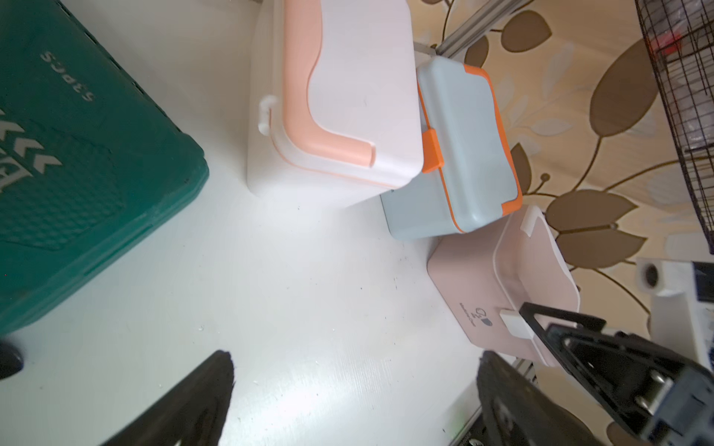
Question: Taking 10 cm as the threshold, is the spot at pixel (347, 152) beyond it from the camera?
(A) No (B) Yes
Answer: B

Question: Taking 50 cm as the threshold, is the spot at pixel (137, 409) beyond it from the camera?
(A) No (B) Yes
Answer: A

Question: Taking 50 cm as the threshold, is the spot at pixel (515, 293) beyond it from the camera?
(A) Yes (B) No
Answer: B

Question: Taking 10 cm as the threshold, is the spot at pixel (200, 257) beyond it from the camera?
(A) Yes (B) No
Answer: A

